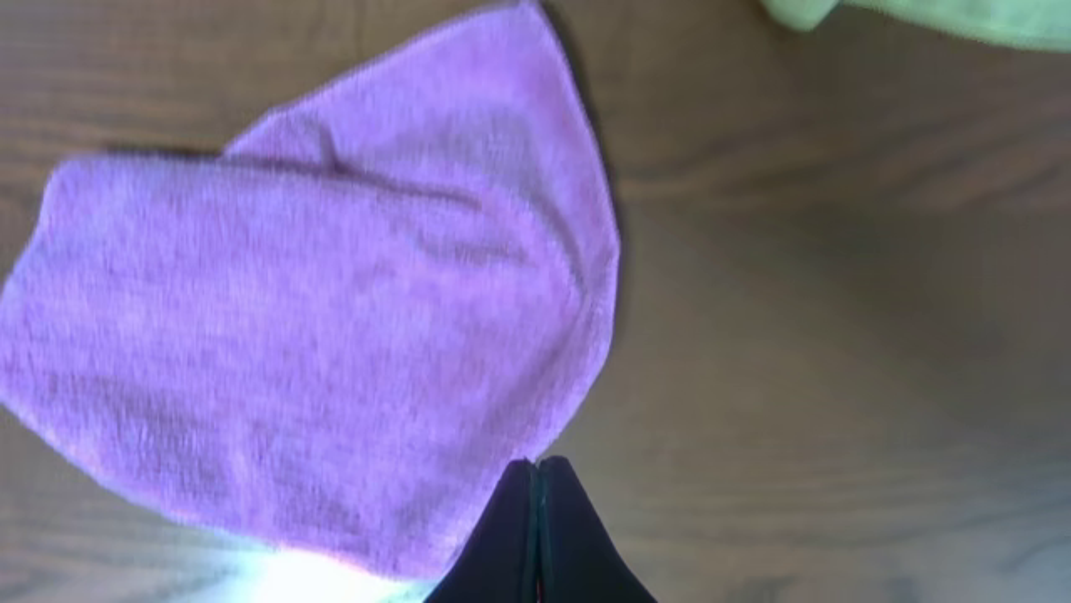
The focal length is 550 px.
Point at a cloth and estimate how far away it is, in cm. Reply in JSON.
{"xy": [307, 310], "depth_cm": 26.8}
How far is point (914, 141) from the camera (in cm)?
27.5
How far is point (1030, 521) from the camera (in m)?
0.261
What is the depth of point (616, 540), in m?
0.261
